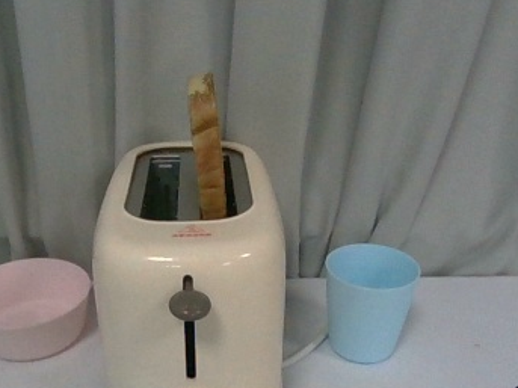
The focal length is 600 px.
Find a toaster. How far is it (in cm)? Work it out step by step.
Pixel: (189, 289)
Endpoints: (95, 292), (283, 292)
Apparent span = 283 - 95 = 188 px
Physical span ~ 12.0 cm
Depth = focal length * physical span / apparent span = 600 * 12.0 / 188 = 38.3 cm
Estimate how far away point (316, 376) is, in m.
0.499
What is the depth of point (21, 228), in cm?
57.8
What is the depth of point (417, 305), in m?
0.585
